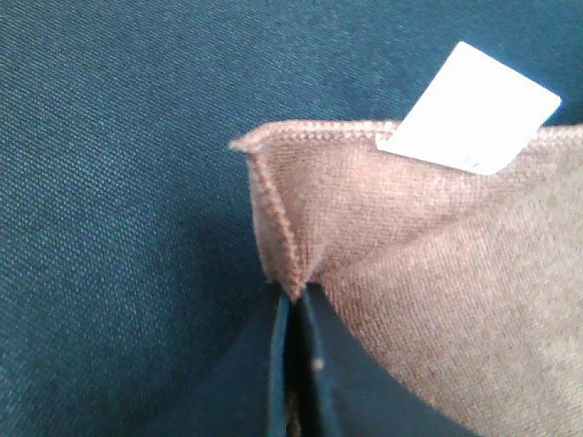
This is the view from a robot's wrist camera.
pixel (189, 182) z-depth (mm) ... 176
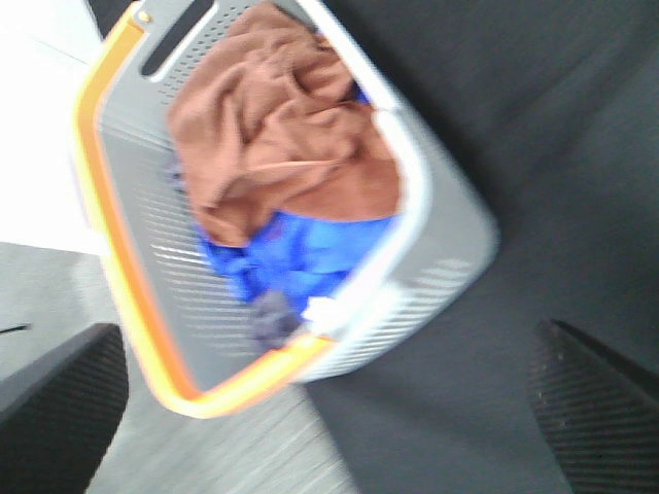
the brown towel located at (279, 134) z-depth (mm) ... 502
